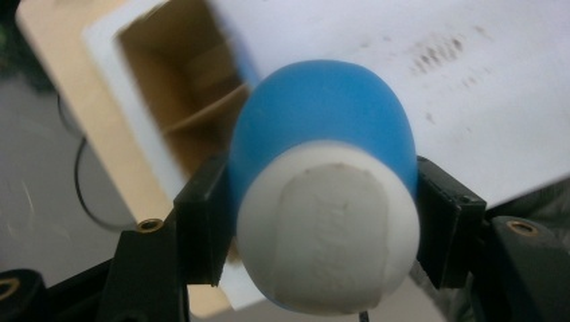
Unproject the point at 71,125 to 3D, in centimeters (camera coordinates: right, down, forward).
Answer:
(-82.4, -14.0, 111.8)

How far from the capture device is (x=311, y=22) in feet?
1.33

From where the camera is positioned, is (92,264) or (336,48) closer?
(336,48)

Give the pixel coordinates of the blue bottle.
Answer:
(323,153)

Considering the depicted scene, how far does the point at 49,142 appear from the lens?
1139 mm

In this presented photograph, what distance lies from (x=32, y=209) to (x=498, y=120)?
61.93 inches

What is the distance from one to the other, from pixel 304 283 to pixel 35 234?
1.57 meters

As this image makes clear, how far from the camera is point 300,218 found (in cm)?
6.4

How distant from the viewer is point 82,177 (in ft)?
3.78

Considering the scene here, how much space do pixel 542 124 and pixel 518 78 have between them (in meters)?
0.07

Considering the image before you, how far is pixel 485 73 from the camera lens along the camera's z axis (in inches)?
15.70

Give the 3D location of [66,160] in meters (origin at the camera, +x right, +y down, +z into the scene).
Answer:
(-0.865, -0.005, 1.144)

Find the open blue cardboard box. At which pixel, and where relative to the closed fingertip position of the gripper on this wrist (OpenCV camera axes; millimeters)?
[136, 121], offset (-240, -70, 337)

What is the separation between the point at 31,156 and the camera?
1155mm

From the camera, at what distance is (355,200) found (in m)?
0.06

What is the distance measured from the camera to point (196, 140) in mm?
347

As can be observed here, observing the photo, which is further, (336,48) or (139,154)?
(139,154)

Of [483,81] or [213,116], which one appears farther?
[483,81]

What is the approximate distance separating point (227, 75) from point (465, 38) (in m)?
0.33
